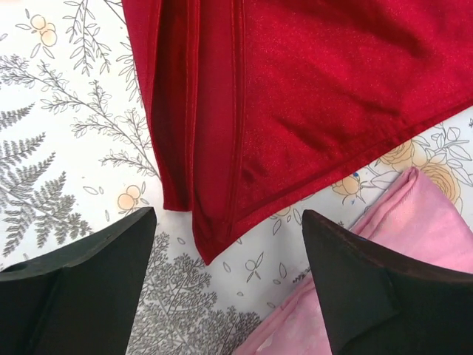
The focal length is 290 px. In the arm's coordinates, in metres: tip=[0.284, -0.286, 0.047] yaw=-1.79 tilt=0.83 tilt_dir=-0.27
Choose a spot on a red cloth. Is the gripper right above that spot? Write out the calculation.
Red cloth: pixel (273, 96)
Spot straight below the gripper: (225, 207)
Error right in the picture ≈ 0.028 m
Error up in the picture ≈ 0.067 m
Picture right, in the arm's axes = (cos(yaw), sin(yaw)) = (cos(-1.79), sin(-1.79)) = (-0.217, -0.976)
Picture up, in the arm's axes = (-sin(yaw), cos(yaw)) = (0.976, -0.217)
Move = error right * picture right + error up * picture up = 0.028 * (-0.217, -0.976) + 0.067 * (0.976, -0.217) = (0.059, -0.042) m
Goal = tip + move = (0.284, -0.286) + (0.059, -0.042) = (0.343, -0.328) m
Length of the move = sqrt(0.059^2 + (-0.042)^2) = 0.072 m
Lined up (within 0.02 m)? 0.072 >= 0.02, so no
